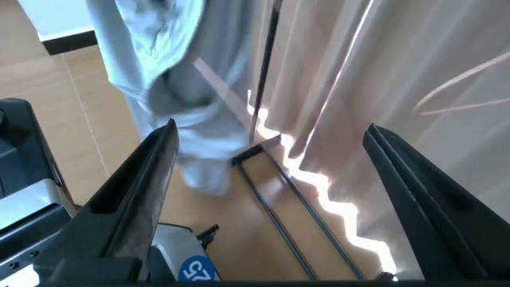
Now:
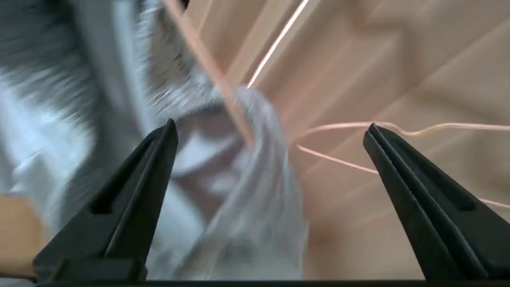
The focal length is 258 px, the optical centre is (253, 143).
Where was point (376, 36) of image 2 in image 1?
out of view
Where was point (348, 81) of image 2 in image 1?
[450, 19]
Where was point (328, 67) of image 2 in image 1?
[424, 12]
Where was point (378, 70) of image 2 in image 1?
out of view
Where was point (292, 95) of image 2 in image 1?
[389, 54]
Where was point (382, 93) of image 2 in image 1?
[496, 18]
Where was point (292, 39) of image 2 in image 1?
out of view
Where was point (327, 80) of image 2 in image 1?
[426, 26]
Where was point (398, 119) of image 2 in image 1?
out of view
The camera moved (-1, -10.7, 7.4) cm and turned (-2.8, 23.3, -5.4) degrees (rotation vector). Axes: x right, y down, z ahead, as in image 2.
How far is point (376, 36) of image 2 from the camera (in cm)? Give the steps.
Same point in image 1: out of view, so can't triangulate
Estimated depth ≈ 40.9 cm
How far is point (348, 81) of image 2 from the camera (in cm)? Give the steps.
Same point in image 1: (450, 19)
Lens distortion: small
Corrected for the turn = (450, 19) rotated by (2.8, -23.3, 5.4) degrees = (329, 40)
Disparity in y = 40 - 81 = -41 px
Pixels from centre = 40 - 143 = -103 px
Depth = (focal length * move down - pixels from centre * move ahead) / disparity = (258 * (-10.7) - (-103) * 7.4) / (-41) = (-2760.6 - (-762.2)) / (-41) = -1998.4 / (-41) = 48.7 cm
